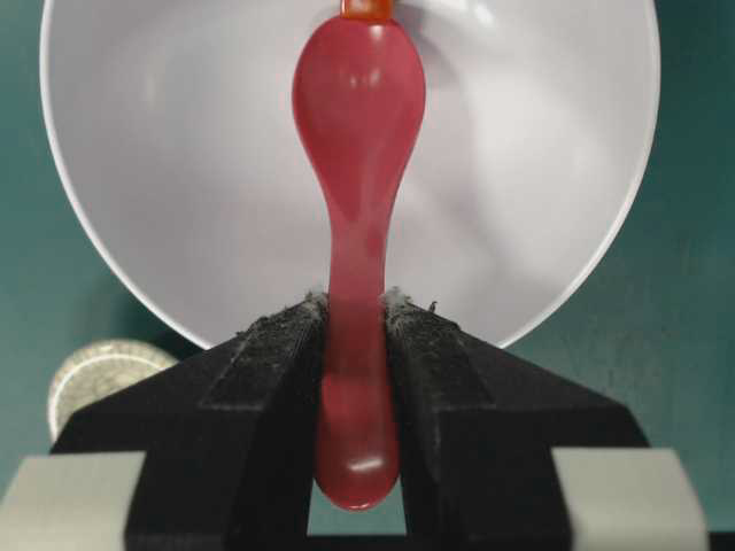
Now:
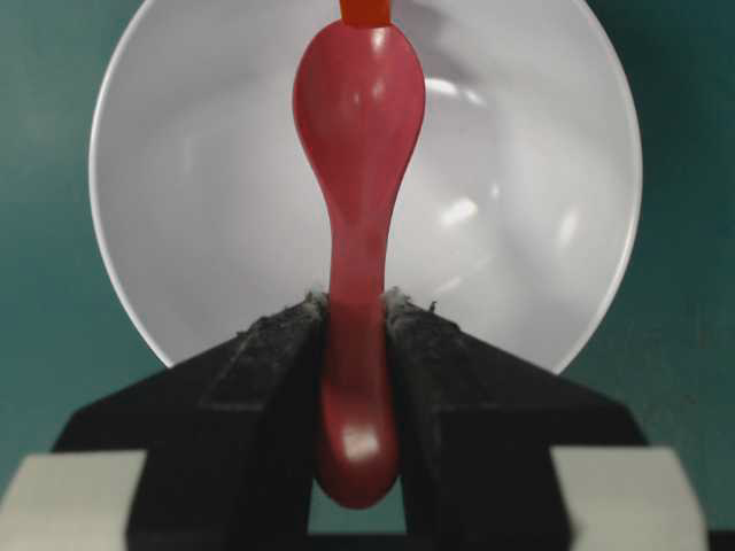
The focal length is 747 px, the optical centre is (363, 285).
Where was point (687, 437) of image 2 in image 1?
[658, 369]
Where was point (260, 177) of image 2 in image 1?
[236, 78]
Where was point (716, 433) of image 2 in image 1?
[687, 366]
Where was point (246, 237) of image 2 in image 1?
[220, 144]
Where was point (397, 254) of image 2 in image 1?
hidden
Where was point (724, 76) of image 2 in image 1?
out of view
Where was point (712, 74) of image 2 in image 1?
out of view
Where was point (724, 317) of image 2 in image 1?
[712, 254]
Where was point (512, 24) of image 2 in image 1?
out of view
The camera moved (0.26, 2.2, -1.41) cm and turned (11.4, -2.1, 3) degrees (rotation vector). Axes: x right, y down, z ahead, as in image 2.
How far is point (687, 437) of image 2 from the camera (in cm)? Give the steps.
Match in image 1: (658, 369)
Lens distortion: small
With the camera's turn undone = (658, 369) rotated by (-11.4, 2.1, -3) degrees = (712, 510)
Shift in y = 510 − 437 = 73 px
Pixels from centre = 510 − 285 = 225 px
Depth = (focal length × move down − pixels from centre × move ahead) / shift = (747 × 2.2 − 225 × (-1.41)) / 73 = (1643.4 − (-317.25)) / 73 = 1960.65 / 73 = 26.9 cm
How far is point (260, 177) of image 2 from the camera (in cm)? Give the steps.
Match in image 1: (236, 78)
Lens distortion: small
With the camera's turn undone = (236, 78) rotated by (-11.4, 2.1, -3) degrees = (261, 238)
Shift in y = 238 − 177 = 61 px
Pixels from centre = 238 − 285 = -47 px
Depth = (focal length × move down − pixels from centre × move ahead) / shift = (747 × 2.2 − (-47) × (-1.41)) / 61 = (1643.4 − 66.27) / 61 = 1577.13 / 61 = 25.9 cm
